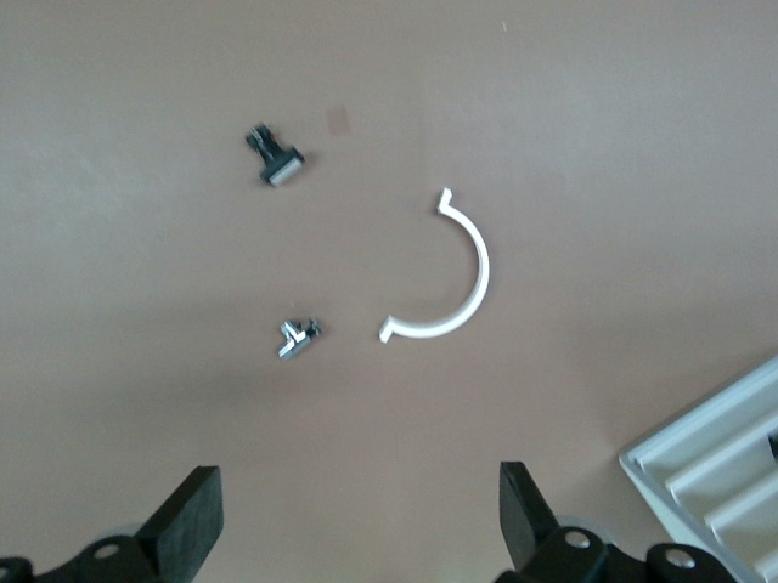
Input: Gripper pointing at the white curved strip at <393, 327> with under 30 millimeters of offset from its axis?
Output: yes
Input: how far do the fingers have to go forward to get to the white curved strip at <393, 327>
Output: Approximately 0.418 meters.
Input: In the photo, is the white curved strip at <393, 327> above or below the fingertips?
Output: Above.
